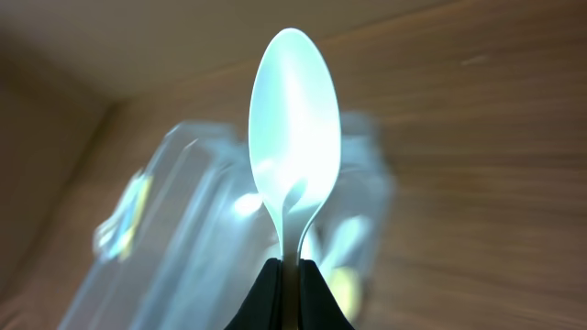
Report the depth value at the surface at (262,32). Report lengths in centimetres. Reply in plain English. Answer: The camera is separated from the surface at (262,32) by 51 centimetres.
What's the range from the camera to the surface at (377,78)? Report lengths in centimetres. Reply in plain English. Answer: The z-distance from the camera to the surface at (377,78) is 38 centimetres.
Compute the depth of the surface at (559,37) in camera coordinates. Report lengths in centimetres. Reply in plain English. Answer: Relative to the camera, the surface at (559,37) sits at a depth of 28 centimetres.
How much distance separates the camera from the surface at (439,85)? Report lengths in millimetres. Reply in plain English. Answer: Looking through the camera, the surface at (439,85) is about 328 millimetres away.
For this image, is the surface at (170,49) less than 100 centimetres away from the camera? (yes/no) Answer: Yes.
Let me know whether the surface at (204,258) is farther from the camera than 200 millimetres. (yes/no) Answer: Yes.
